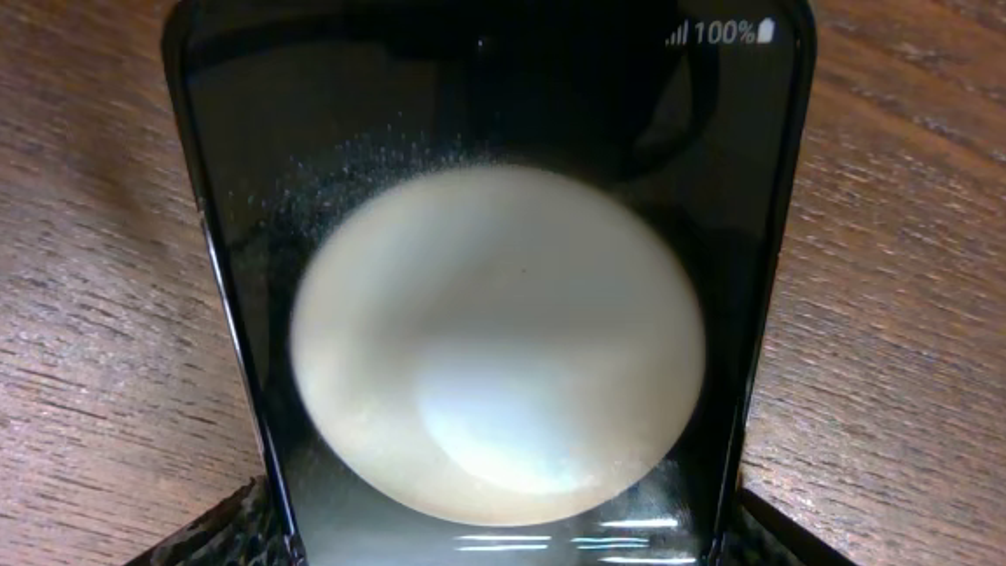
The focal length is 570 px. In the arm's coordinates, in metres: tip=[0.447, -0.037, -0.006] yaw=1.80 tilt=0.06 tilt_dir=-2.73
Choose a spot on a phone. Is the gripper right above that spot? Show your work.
Phone: at (344, 95)
Going straight down, the gripper lands at: (510, 516)
Offset right in the picture ≈ -0.020 m
Offset up in the picture ≈ 0.065 m
Picture right, in the arm's axes = (cos(yaw), sin(yaw)) = (cos(1.80), sin(1.80)) = (-0.227, 0.974)
Picture up, in the arm's axes = (-sin(yaw), cos(yaw)) = (-0.974, -0.227)
Move = offset right * picture right + offset up * picture up = -0.020 * (-0.227, 0.974) + 0.065 * (-0.974, -0.227) = (-0.059, -0.034) m
Target = tip + move = (0.447, -0.037) + (-0.059, -0.034) = (0.388, -0.071) m
Length of the move = sqrt((-0.059)^2 + (-0.034)^2) = 0.068 m
Lined up (within 0.02 m)? 0.068 >= 0.02, so no
